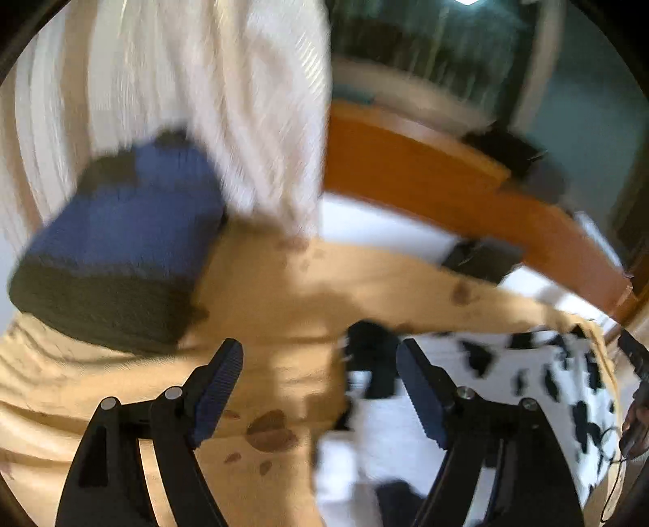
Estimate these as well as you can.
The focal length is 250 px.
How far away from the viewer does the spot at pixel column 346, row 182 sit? Approximately 288 millimetres.
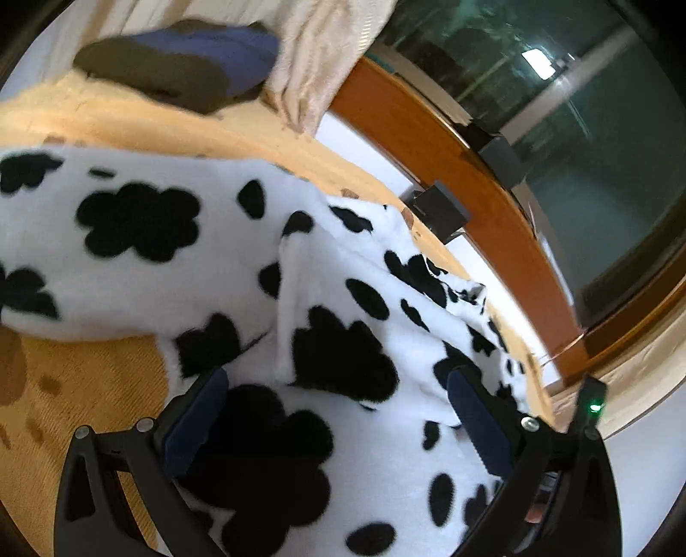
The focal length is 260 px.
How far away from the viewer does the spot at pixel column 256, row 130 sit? Approximately 273 millimetres.
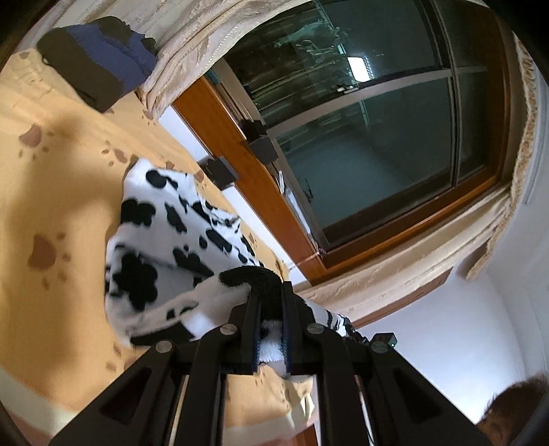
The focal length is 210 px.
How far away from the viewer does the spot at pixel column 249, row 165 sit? Approximately 612 millimetres.
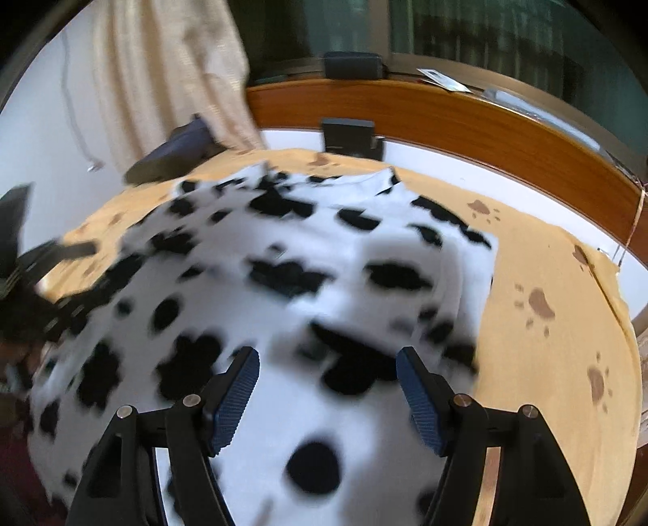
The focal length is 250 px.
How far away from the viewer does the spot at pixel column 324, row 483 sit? Approximately 113 millimetres.
